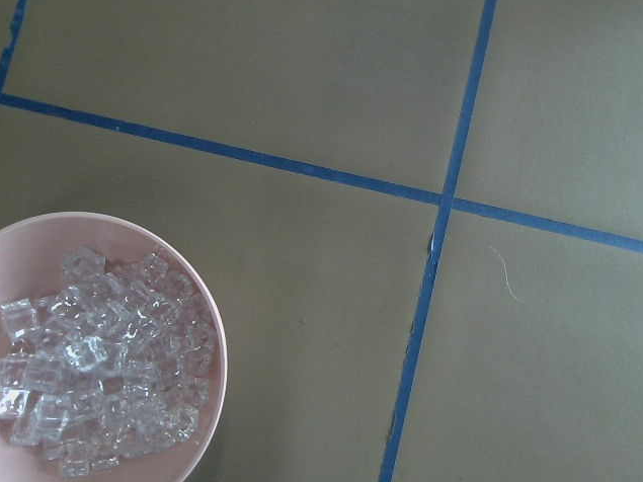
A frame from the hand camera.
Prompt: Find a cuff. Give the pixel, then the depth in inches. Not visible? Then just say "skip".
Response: skip

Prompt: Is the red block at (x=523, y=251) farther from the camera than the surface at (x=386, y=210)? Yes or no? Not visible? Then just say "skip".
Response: skip

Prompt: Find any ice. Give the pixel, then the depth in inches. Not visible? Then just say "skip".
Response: (x=89, y=372), 13.1 inches

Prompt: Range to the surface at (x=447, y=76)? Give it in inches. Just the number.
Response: 16.1

